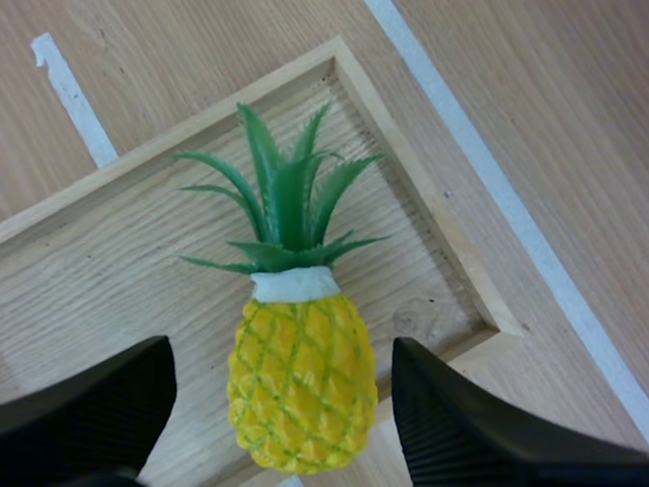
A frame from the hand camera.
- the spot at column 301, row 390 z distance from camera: 12.9 centimetres
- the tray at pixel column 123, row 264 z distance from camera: 19.1 centimetres
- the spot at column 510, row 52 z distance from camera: 20.4 centimetres
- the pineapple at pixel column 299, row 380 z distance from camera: 12.9 centimetres
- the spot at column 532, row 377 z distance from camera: 19.2 centimetres
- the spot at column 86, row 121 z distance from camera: 20.5 centimetres
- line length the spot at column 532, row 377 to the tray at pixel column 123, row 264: 20.8 centimetres
